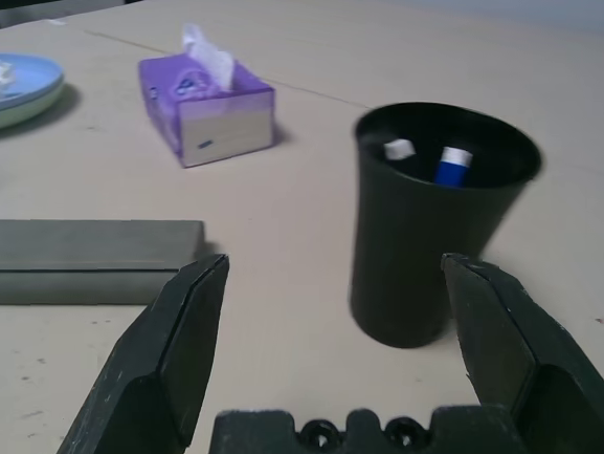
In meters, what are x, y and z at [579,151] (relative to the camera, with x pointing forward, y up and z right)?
(0.443, 0.080, 0.295)

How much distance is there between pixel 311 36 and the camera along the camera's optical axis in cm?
74.0

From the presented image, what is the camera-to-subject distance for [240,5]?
910mm

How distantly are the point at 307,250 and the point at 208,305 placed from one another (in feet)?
0.628

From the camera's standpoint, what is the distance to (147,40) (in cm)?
67.2

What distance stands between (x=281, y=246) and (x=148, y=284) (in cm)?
9.7

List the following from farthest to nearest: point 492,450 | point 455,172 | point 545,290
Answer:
1. point 545,290
2. point 455,172
3. point 492,450

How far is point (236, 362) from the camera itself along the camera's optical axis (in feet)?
0.727

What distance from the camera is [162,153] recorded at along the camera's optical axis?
1.283 ft

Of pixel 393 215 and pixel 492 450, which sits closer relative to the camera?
pixel 492 450

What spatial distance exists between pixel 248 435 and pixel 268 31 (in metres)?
0.794

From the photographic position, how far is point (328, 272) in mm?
280

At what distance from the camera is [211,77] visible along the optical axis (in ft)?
1.191

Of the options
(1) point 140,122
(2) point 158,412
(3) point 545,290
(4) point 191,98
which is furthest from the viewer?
(1) point 140,122

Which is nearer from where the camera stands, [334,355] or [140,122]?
[334,355]

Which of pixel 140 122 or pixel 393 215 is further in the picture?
pixel 140 122

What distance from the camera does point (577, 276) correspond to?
29.2 cm

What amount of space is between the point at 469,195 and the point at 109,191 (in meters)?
0.288

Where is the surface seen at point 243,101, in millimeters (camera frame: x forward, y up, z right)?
(365, 111, -52)

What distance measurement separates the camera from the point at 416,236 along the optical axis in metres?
0.177

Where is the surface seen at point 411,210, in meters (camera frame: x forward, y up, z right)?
(0.168, 0.007, 0.044)

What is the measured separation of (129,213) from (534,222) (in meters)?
0.324

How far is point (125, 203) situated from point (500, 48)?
0.714m
